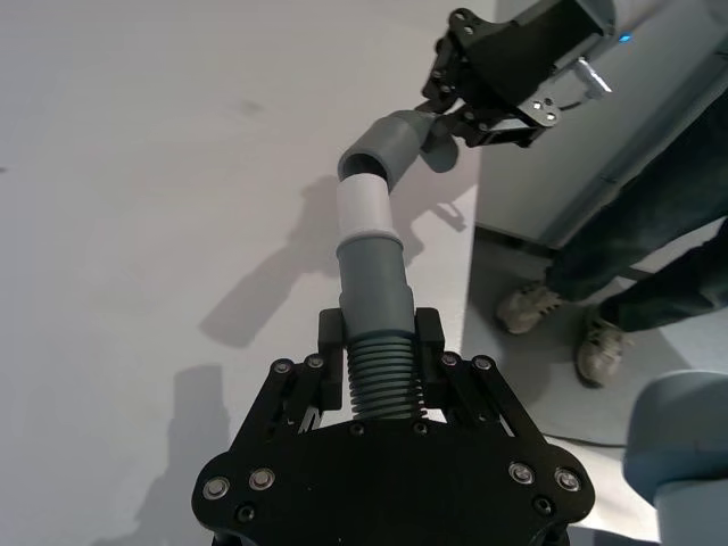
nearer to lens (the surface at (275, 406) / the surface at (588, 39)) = the surface at (275, 406)
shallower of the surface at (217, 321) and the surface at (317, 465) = the surface at (317, 465)
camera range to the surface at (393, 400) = 15.1 cm
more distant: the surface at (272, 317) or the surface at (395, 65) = the surface at (395, 65)
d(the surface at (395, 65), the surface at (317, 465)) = 42.3 cm
